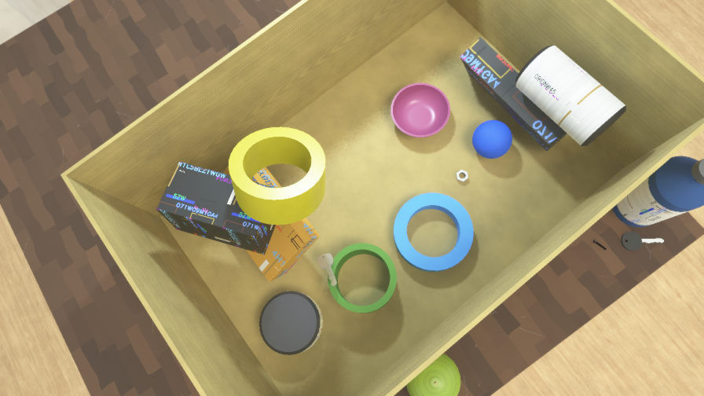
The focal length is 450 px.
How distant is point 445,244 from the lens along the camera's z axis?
0.668m

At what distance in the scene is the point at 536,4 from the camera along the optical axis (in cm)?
60.2

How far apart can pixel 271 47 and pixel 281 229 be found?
9.23 inches

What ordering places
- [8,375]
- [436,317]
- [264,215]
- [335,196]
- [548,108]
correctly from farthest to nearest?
[8,375] > [335,196] > [436,317] > [548,108] > [264,215]

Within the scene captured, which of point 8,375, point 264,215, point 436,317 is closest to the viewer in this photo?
point 264,215

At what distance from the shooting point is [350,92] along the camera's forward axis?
2.435 ft

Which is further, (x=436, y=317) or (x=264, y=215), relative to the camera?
(x=436, y=317)

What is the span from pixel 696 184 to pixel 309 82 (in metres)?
0.514

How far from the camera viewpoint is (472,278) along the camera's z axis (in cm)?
65.3

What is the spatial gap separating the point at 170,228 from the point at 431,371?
439mm

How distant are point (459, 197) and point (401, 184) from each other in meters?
0.088

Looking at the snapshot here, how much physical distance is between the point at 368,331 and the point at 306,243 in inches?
6.27

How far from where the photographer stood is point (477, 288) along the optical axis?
0.649 meters

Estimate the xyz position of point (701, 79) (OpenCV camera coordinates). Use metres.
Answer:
(0.366, -0.124, 0.476)

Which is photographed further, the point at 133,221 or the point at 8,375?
the point at 8,375

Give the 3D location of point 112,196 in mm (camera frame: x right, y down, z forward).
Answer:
(-309, -2, 586)

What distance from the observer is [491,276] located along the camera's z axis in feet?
2.137

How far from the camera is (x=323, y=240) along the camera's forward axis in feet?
2.240

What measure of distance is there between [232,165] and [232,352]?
0.244 metres

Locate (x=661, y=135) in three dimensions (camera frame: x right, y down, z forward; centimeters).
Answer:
(38.9, -7.8, 57.0)

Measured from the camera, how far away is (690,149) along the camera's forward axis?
1.564 m

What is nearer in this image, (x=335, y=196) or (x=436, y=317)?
(x=436, y=317)

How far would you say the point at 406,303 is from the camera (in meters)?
0.651
